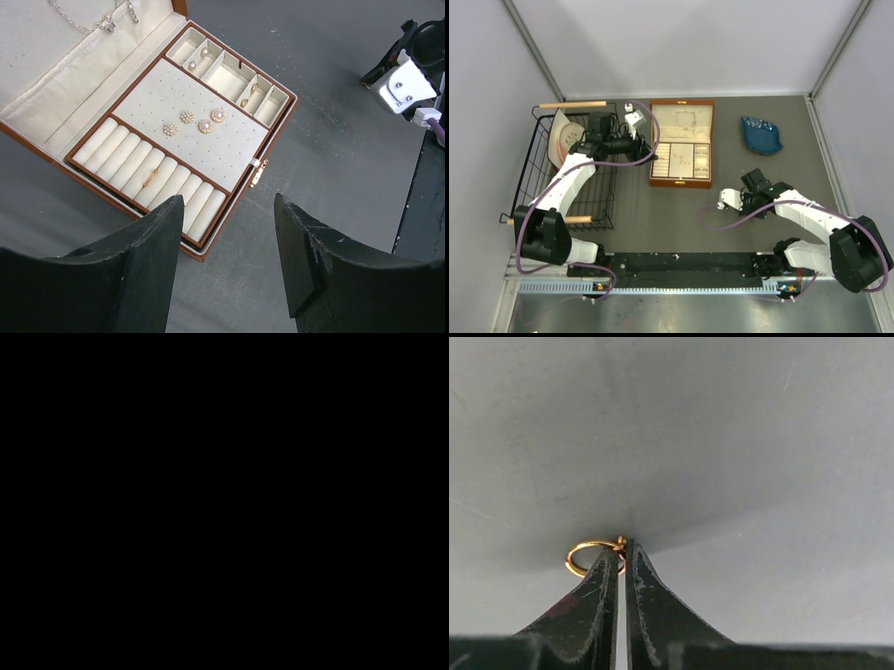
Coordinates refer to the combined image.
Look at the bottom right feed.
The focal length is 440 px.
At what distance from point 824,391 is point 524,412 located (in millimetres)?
85

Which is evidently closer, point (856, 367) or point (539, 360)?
point (539, 360)

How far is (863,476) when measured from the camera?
156 millimetres

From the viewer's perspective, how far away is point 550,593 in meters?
0.155

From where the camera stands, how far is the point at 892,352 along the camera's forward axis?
12.7 centimetres

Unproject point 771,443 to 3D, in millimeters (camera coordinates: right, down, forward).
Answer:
(30, -18, 137)

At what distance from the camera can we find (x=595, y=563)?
125 mm

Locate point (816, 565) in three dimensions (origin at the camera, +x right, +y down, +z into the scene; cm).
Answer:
(5.8, 2.5, 18.1)

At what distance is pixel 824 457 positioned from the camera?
0.146 metres

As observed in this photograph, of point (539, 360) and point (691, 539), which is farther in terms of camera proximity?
point (691, 539)

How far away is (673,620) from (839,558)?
11.8 centimetres

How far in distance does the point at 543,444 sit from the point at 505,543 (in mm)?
39

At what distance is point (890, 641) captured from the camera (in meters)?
0.238

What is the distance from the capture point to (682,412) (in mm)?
122

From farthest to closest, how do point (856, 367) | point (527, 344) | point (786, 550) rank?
point (786, 550), point (856, 367), point (527, 344)

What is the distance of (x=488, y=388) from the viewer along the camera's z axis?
0.104m

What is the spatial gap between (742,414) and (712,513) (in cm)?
3.7
